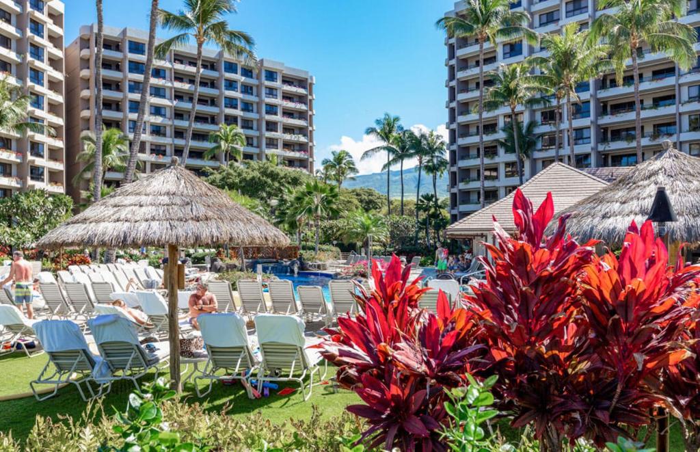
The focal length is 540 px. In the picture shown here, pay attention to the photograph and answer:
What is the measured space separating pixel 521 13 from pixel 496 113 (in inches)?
565

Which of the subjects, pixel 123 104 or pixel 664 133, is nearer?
pixel 664 133

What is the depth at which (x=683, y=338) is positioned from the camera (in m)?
2.05

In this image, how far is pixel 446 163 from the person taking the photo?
2159 inches

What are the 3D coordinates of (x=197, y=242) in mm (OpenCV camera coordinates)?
(-1891, 203, 6668)

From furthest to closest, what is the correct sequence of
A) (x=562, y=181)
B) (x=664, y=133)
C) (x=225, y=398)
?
1. (x=664, y=133)
2. (x=562, y=181)
3. (x=225, y=398)

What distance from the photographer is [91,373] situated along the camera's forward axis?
6512mm

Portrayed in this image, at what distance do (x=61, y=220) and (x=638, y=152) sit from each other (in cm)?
3219

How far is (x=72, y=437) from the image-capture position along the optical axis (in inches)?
137

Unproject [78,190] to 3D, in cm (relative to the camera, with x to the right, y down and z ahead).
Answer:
(-2808, -367, 5569)

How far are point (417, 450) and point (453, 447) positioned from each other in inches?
24.6

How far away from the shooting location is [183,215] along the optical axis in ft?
22.2

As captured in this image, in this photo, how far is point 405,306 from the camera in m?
2.39

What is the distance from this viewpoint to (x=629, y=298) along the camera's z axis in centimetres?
175

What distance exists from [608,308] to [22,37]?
56.5 m

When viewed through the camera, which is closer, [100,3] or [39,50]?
[100,3]

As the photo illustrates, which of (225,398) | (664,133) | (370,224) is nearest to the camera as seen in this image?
(225,398)

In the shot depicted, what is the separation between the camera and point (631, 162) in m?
43.8

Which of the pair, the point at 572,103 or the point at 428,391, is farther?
the point at 572,103

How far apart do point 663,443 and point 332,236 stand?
41537 mm

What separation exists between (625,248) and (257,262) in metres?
31.0

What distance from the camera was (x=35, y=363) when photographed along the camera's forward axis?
833 centimetres

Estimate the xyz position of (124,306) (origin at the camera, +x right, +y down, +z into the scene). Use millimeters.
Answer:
(-4108, 1454, 9797)
